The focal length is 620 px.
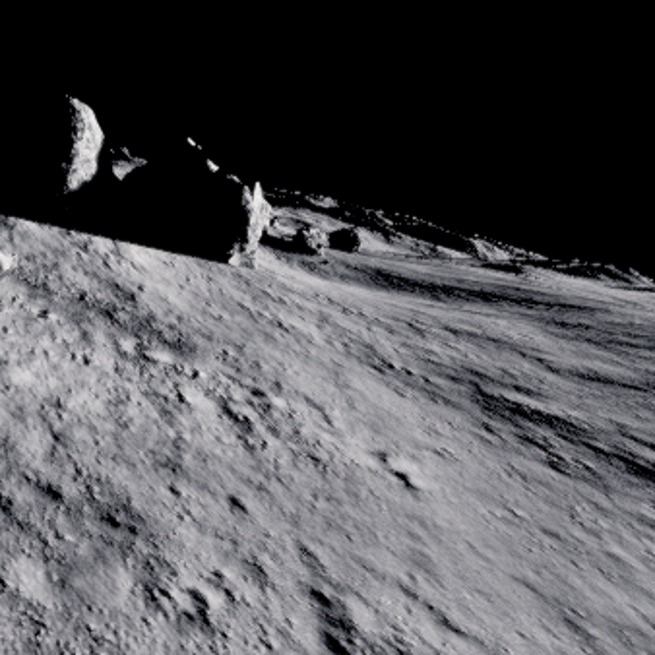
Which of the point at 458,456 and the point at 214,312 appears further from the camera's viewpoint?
the point at 214,312

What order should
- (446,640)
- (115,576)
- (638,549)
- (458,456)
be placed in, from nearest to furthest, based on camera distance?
(115,576)
(446,640)
(638,549)
(458,456)

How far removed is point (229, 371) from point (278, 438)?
209 inches

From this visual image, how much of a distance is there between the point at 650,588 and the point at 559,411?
48.1 feet

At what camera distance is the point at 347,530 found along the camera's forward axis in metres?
14.1

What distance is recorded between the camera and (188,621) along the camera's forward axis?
9339mm

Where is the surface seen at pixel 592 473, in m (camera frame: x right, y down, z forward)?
(8.81, 5.14, 23.11)

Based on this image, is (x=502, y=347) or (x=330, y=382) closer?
(x=330, y=382)

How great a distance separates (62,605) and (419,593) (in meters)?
7.04

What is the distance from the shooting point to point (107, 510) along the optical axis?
11371 mm

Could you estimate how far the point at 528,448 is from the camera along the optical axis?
78.5 feet

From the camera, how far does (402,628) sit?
1122 centimetres

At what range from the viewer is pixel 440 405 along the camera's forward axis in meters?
26.3

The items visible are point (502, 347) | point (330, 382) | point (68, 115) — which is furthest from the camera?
point (502, 347)

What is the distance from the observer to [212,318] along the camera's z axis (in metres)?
28.5

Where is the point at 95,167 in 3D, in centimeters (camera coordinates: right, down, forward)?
(-1369, -934, 3503)

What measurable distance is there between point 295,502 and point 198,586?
4.56 m

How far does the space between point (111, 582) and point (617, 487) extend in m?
18.3

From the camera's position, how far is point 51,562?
9.36 meters

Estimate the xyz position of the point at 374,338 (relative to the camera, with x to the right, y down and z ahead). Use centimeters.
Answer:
(231, 69, 3528)

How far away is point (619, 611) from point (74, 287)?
2162 cm

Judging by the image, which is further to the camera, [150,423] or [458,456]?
[458,456]

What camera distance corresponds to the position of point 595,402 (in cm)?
3344
